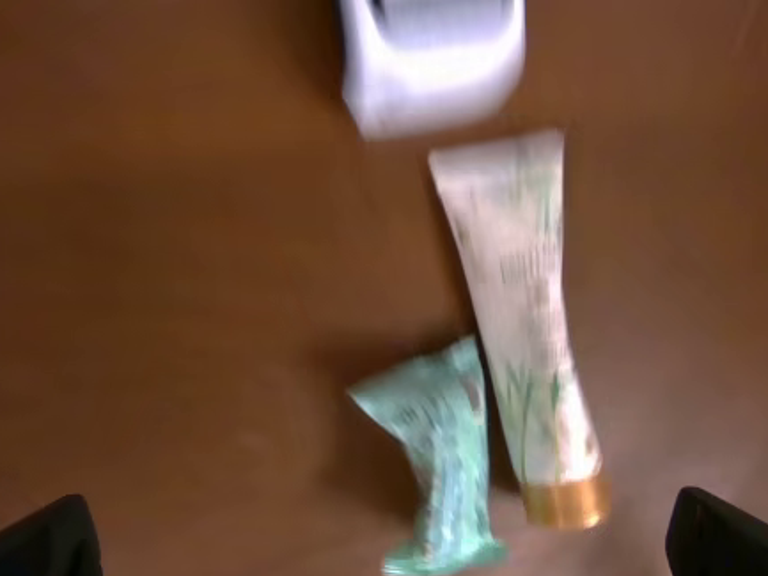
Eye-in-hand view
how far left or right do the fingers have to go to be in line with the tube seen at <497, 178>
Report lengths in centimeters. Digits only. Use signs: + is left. -5.7
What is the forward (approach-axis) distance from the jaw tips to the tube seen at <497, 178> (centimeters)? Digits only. 23.1
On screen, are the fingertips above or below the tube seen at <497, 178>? below
